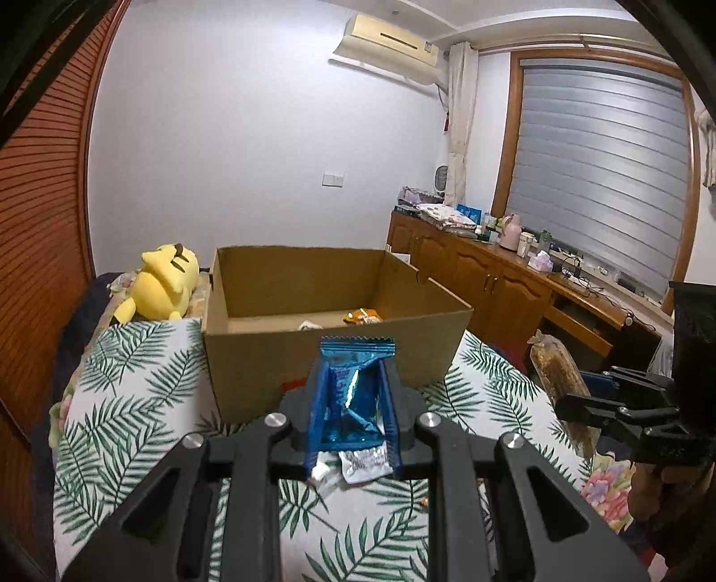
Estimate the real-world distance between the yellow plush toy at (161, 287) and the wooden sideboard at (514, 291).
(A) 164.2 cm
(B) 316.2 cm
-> A
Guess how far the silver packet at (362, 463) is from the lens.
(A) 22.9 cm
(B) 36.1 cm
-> A
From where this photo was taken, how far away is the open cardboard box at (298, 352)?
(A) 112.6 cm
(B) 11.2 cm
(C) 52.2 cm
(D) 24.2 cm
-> D
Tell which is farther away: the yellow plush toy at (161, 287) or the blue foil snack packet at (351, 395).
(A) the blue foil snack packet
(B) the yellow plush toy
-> B
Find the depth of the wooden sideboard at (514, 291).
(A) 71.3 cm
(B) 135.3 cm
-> B
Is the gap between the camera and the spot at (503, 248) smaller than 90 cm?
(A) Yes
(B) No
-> B
